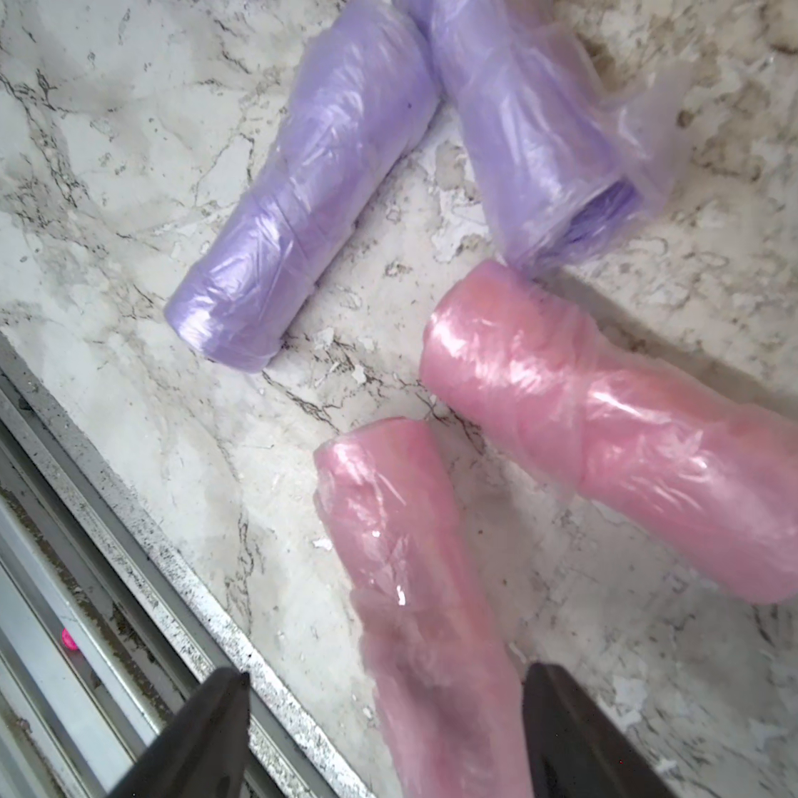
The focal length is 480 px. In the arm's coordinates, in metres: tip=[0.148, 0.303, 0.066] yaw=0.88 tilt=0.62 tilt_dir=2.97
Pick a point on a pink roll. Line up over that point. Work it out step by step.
Pink roll: at (420, 577)
Where the gripper would land: (410, 651)
Offset right in the picture ≈ 0.002 m
Offset up in the picture ≈ 0.017 m
Picture right, in the arm's axes = (cos(yaw), sin(yaw)) = (cos(0.88), sin(0.88)) = (0.637, 0.771)
Picture up, in the arm's axes = (-sin(yaw), cos(yaw)) = (-0.771, 0.637)
Move = offset right × picture right + offset up × picture up = 0.002 × (0.637, 0.771) + 0.017 × (-0.771, 0.637) = (-0.012, 0.012) m
New position = tip + move = (0.148, 0.303) + (-0.012, 0.012) = (0.136, 0.315) m
Distance to move = √((-0.012)² + 0.012²) = 0.017 m
Lined up to begin with (within 0.02 m)? 0.017 < 0.02, so yes
